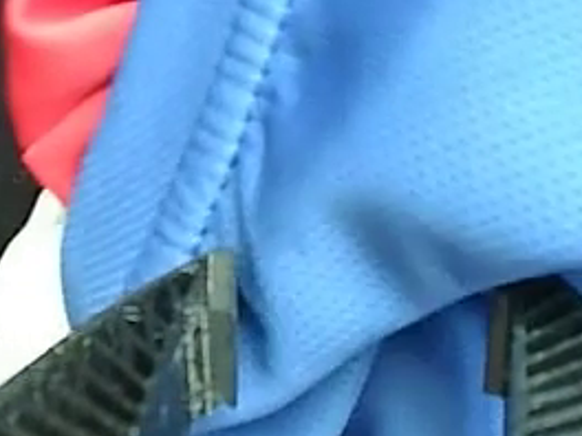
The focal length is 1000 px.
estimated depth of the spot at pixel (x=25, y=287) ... 22.0 centimetres
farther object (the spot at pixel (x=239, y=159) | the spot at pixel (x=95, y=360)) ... the spot at pixel (x=239, y=159)
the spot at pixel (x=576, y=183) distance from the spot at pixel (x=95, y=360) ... 5.4 centimetres
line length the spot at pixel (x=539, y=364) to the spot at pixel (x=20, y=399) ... 5.3 centimetres
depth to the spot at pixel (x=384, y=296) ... 12.2 centimetres
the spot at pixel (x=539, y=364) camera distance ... 10.8 centimetres
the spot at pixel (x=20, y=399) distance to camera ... 10.0 centimetres
